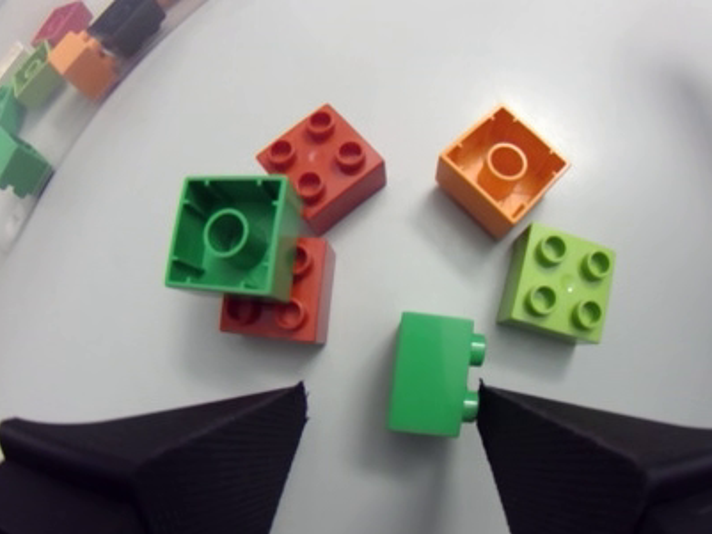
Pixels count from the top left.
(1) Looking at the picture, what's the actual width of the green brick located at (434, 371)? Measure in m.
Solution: around 0.02 m
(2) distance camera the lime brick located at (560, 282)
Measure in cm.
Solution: around 12 cm
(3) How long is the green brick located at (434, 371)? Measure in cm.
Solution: around 3 cm
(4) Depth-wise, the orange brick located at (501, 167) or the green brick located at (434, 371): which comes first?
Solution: the green brick
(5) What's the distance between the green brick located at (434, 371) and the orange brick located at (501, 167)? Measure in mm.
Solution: around 74 mm
